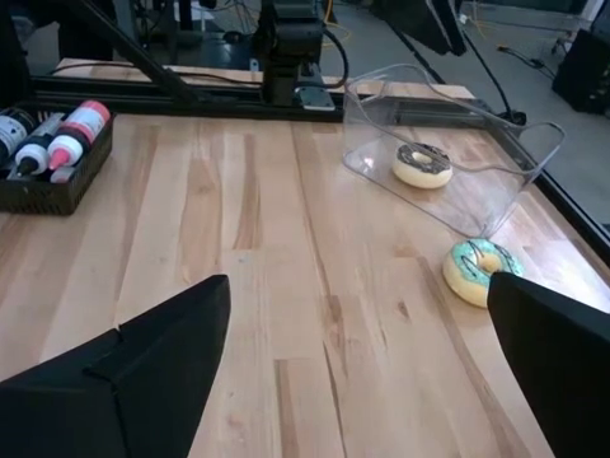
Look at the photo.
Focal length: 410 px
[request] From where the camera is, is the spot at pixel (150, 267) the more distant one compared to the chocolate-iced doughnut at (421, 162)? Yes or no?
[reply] No.
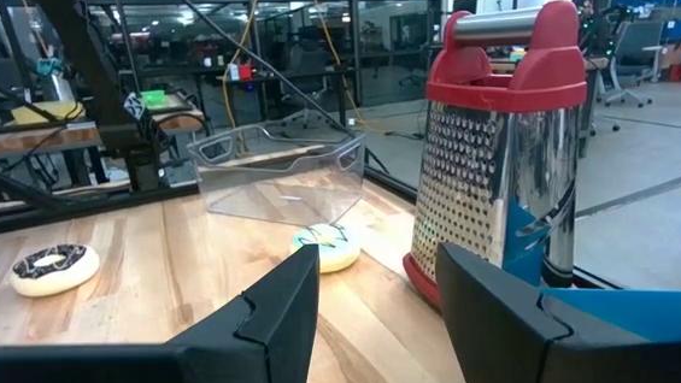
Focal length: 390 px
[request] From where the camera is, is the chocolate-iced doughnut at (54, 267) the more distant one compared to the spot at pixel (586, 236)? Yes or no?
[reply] No.
